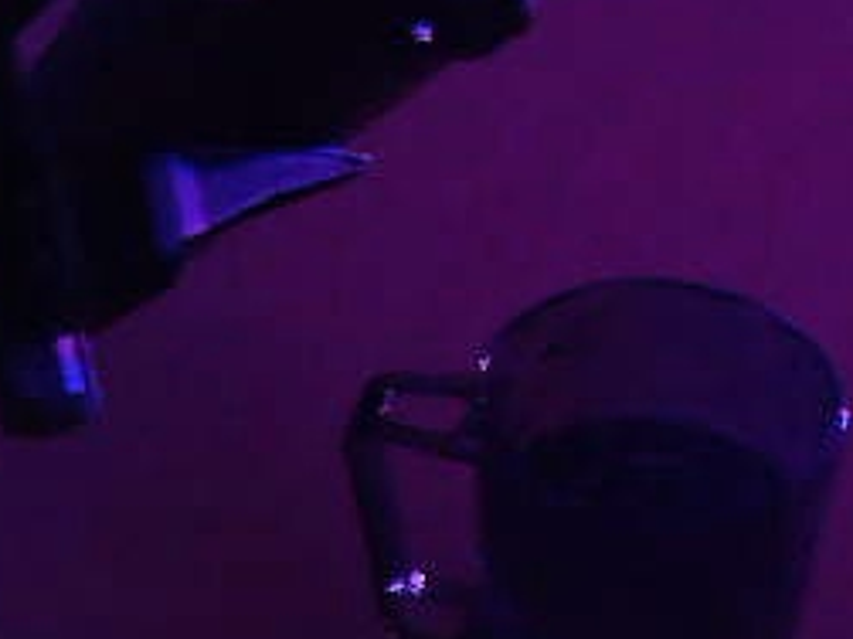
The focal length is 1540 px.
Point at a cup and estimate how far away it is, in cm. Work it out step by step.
Location: (650, 429)
Edge pixels: (352, 468), (804, 579)
Apparent size = sqrt((804 - 352)^2 + (579 - 468)^2) = 465 px
True size ≈ 10.5 cm
Distance from the camera = focal length * true size / apparent size = 1540 * 10.5 / 465 = 34.8 cm
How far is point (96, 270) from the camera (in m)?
0.30
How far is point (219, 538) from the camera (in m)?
0.42
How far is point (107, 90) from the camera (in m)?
0.29
